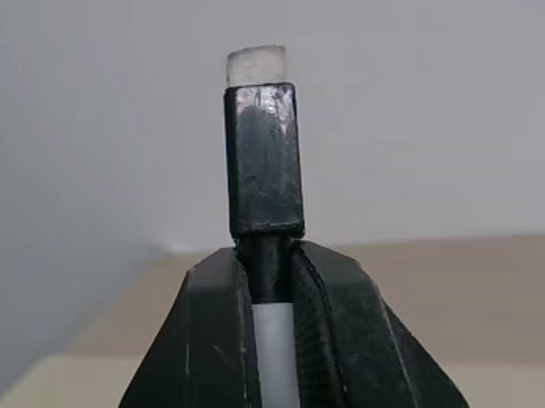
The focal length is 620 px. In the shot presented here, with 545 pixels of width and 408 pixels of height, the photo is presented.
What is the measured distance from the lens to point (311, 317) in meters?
0.08

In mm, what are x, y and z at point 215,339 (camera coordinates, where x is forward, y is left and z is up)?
(68, 6, -15)

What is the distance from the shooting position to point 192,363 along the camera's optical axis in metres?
0.07

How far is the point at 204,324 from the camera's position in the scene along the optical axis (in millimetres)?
71

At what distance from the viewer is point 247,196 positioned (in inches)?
3.98

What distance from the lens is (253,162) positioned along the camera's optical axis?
0.337 feet

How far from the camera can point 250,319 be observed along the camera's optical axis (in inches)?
2.99

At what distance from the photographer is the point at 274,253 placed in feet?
0.32

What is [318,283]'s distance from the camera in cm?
7.9

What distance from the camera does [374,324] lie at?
71 mm
